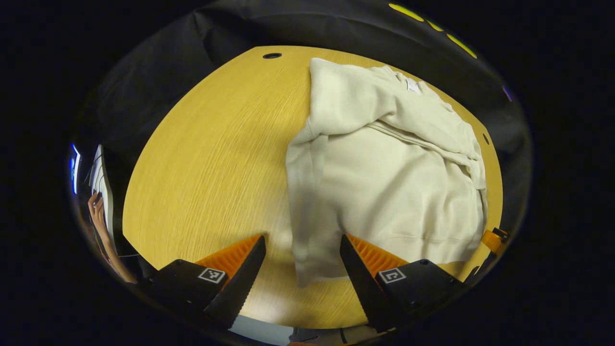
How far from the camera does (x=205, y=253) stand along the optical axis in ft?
0.402

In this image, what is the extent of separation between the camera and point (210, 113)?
0.512 ft
